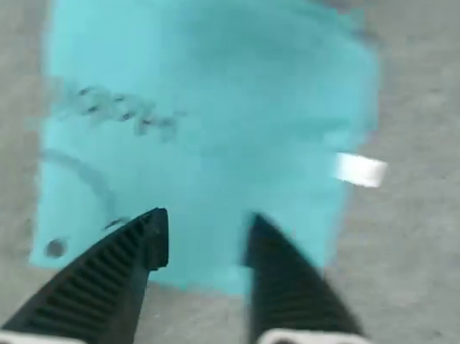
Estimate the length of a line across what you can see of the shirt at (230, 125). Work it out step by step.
True size ≈ 17.4 cm
Opposite edges: (47, 113), (367, 134)
Apparent size = √((367 − 47)² + (134 − 113)²) = 321 px
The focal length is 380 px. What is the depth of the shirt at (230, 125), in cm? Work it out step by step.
Depth = focal length × true size ÷ apparent size = 380 × 17.4 ÷ 321 = 20.6 cm
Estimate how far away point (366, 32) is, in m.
0.202
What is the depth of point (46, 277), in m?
0.227
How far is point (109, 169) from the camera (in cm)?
21.0
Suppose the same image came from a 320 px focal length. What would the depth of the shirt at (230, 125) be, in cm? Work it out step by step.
Depth = focal length × true size ÷ apparent size = 320 × 17.4 ÷ 321 = 17.3 cm
